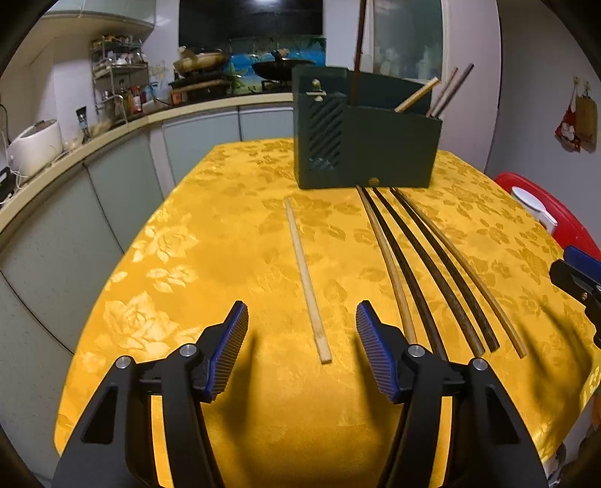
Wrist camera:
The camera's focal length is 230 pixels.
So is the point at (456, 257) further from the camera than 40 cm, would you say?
No.
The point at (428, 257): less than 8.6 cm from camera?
No.
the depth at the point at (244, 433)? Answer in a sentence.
It's roughly 9.3 cm from the lens.
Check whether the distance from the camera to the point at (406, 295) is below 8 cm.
No.
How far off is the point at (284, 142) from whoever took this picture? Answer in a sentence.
That's 49.7 cm.
